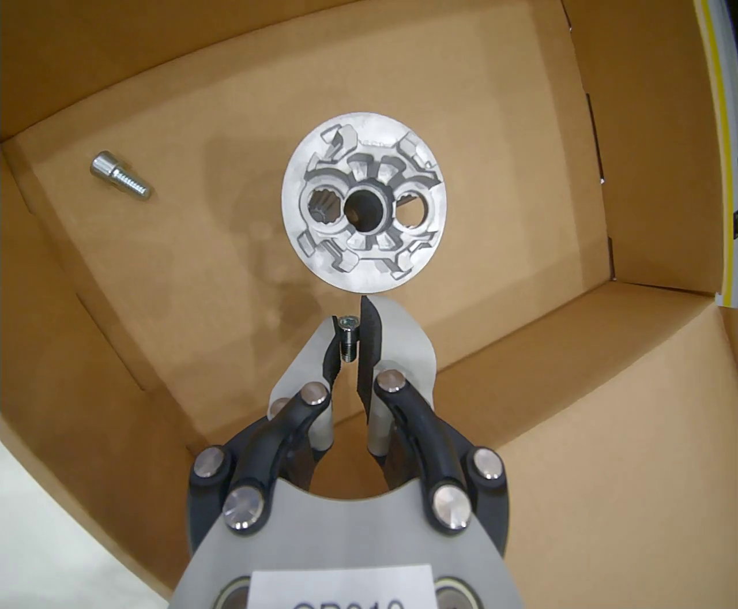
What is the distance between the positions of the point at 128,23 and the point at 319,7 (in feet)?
0.261

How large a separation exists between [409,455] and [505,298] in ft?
0.487

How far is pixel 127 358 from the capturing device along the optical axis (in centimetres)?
13.7

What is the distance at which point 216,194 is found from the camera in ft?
0.426

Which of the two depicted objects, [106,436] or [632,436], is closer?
[106,436]

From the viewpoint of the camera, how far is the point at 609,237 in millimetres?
188

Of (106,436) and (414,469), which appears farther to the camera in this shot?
(106,436)

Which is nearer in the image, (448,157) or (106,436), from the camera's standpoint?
(106,436)

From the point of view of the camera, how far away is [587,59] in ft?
0.477

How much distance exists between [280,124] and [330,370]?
11.8 centimetres

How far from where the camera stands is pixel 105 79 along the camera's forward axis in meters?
0.101

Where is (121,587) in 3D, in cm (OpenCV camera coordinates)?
(-16.3, 19.1, 16.6)

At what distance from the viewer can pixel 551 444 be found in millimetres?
130

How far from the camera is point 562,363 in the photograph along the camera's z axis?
16.3 cm

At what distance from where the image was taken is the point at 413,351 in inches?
3.73

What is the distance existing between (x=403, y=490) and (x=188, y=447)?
0.494ft

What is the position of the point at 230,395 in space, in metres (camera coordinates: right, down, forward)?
(-0.074, 0.052, 0.155)

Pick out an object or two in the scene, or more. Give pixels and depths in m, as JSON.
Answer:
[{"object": "round metal disc", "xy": [365, 210], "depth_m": 0.100}, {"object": "small bolt", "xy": [349, 342], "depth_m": 0.115}]
